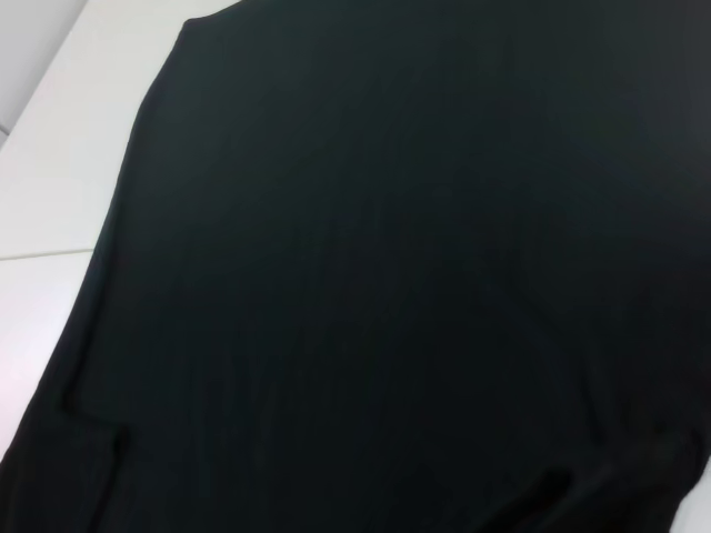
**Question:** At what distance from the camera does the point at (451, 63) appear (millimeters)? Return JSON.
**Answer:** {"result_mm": 484}

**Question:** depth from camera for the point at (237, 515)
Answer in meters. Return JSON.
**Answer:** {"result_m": 0.378}

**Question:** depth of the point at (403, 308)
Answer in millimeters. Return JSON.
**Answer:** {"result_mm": 391}

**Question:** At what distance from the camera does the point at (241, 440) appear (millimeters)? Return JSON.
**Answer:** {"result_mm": 404}

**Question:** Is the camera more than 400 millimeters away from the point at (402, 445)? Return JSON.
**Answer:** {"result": false}

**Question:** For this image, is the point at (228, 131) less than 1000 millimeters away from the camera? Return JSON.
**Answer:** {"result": true}

